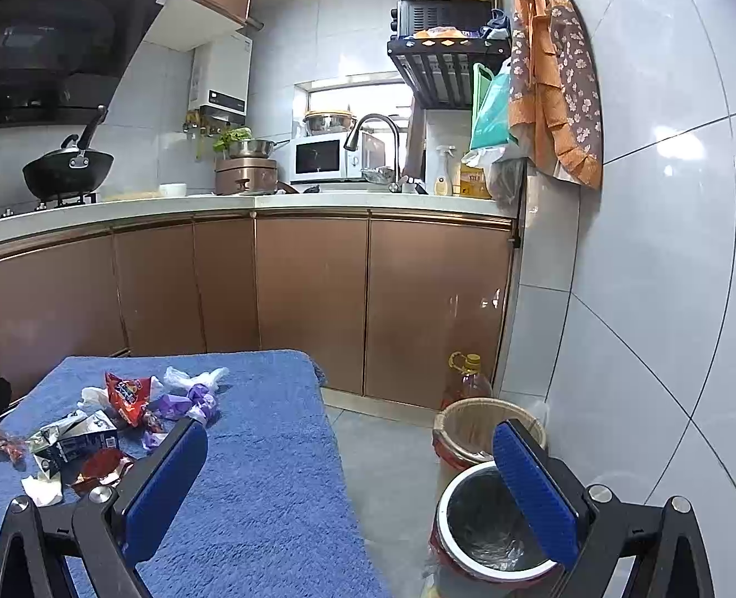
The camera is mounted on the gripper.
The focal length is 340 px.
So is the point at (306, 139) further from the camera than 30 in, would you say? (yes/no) Yes.
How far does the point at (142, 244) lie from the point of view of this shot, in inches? Maybe 29.5 in.
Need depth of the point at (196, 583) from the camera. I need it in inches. Approximately 7.3 in.
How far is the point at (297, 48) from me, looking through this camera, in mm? Close to 1527 mm.
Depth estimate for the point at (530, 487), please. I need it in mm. About 78 mm from the camera.
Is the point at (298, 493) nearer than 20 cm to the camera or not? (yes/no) No.
